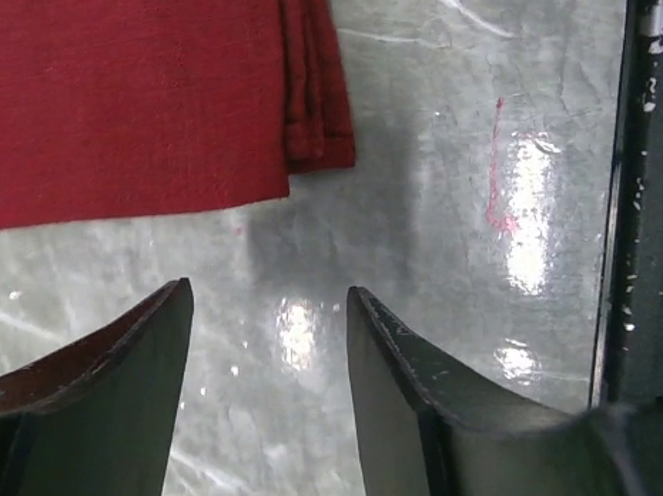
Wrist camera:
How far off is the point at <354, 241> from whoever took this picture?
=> 0.182 meters.
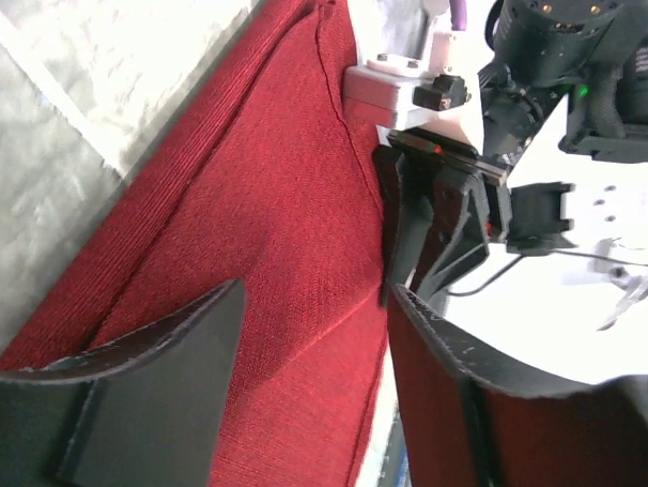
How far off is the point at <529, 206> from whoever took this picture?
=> 0.508 meters.
